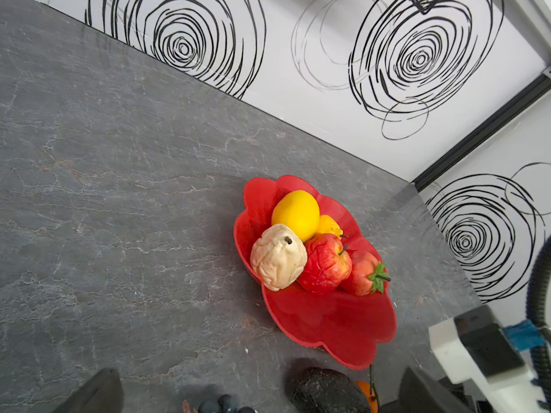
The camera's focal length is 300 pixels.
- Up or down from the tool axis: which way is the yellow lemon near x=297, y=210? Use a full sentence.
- For pointing at the yellow lemon near x=297, y=210, the required vertical shift in the gripper's frame is down.
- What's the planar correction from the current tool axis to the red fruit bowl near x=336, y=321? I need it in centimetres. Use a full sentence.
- The sideways and vertical offset from the gripper's axis to the red fruit bowl near x=336, y=321 is 10.1 cm right and 21.8 cm down.
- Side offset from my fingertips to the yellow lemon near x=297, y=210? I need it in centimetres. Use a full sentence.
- For the fingers to line up with the yellow lemon near x=297, y=210, the hand should shift 5.0 cm right.
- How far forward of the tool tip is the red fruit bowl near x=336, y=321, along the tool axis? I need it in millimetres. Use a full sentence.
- Projected onto the approach axis, the distance from the fingertips to the red fruit bowl near x=336, y=321 comes to 235 mm.
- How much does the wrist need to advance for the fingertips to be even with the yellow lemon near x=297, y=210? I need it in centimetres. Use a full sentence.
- The along-axis distance from the fingertips to the yellow lemon near x=297, y=210 works out to 29.9 cm.
